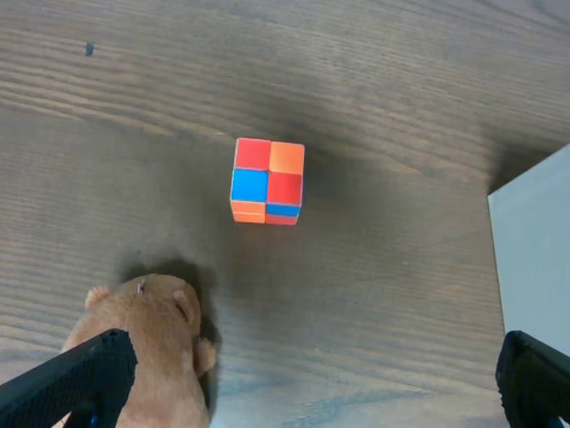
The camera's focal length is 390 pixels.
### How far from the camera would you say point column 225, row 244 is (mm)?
around 310 mm

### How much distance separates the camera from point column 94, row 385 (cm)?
around 8.5 cm

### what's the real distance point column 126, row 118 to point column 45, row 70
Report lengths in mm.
around 85 mm

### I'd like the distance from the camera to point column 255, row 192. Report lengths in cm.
around 27.2 cm

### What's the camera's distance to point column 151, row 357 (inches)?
around 8.3 in

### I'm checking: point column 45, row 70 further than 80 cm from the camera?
no

